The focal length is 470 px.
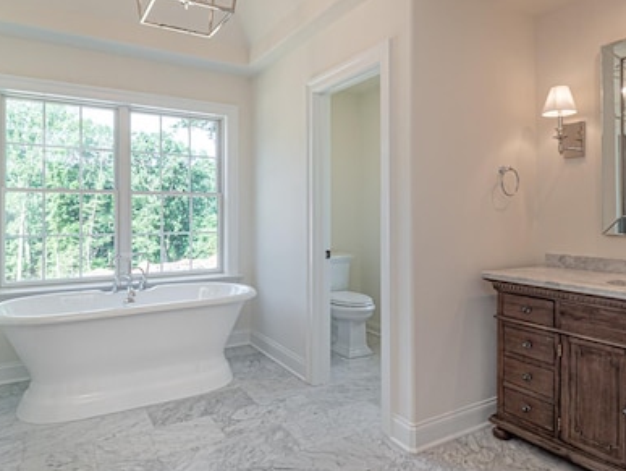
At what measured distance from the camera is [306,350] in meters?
3.46

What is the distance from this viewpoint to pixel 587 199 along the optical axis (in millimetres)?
2682

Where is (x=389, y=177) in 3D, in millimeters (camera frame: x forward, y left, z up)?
(2559, -419, 322)

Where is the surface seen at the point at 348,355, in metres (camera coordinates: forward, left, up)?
(4.03, -0.31, -1.00)

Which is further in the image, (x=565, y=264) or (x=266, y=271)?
(x=266, y=271)

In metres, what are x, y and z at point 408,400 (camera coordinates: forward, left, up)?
(2.52, -0.51, -0.87)

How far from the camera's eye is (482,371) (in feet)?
9.02

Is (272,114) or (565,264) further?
(272,114)

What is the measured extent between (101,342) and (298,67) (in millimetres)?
2306

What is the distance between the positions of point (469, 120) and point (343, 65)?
86 centimetres

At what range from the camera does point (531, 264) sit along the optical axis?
115 inches

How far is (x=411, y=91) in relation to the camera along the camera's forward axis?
241 centimetres

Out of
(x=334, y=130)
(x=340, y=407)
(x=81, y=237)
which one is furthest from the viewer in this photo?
(x=334, y=130)

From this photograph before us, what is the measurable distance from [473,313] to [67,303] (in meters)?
2.80

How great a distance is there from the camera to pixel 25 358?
288 cm

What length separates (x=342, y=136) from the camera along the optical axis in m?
4.81

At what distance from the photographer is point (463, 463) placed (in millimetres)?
2359

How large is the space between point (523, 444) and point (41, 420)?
2718 mm

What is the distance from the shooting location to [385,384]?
2.65 m

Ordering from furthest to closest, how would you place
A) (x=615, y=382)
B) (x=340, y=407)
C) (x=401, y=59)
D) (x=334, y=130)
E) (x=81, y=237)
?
(x=334, y=130)
(x=81, y=237)
(x=340, y=407)
(x=401, y=59)
(x=615, y=382)

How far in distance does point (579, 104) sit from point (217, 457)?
2794mm

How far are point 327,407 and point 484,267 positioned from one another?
131cm

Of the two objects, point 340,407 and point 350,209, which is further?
point 350,209
